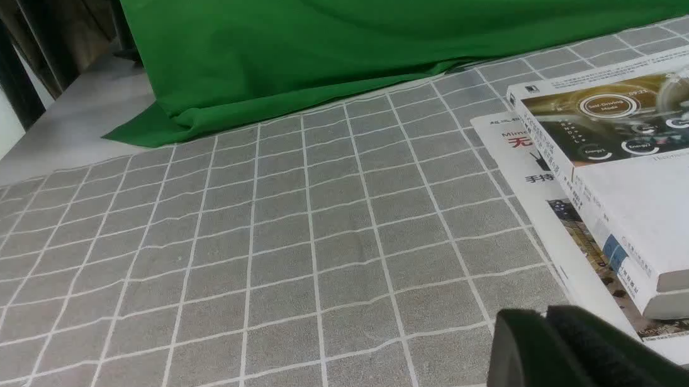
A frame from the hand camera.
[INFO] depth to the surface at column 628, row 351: 9.6cm
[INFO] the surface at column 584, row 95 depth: 41.9cm
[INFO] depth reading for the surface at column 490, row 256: 35.4cm
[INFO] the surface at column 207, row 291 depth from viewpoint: 39.2cm
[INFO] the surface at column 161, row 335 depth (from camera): 36.5cm
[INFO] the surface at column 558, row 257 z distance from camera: 34.0cm
